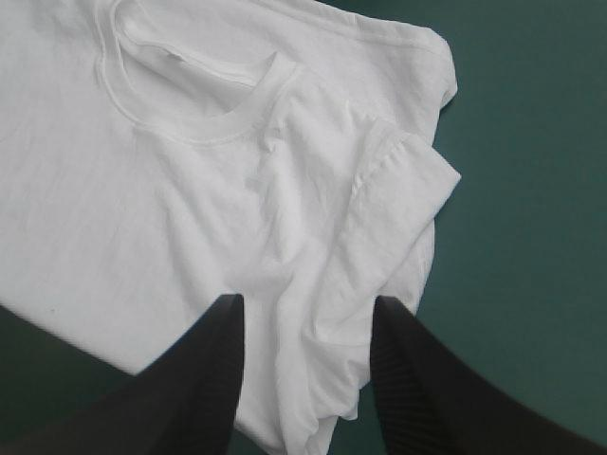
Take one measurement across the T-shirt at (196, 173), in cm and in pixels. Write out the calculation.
Actual span ~ 25.4 cm
Endpoints: (96, 355), (259, 59)
Span in the image = sqrt((259 - 96)**2 + (355 - 59)**2) = 338 px
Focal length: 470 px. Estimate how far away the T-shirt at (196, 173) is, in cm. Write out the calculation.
Distance = focal length * actual span / span in the image = 470 * 25.4 / 338 = 35.3 cm
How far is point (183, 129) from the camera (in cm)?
37.6
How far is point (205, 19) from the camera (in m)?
0.394
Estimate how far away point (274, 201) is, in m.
0.346
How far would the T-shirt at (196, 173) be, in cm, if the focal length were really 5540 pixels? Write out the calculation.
Distance = focal length * actual span / span in the image = 5540 * 25.4 / 338 = 416.3 cm
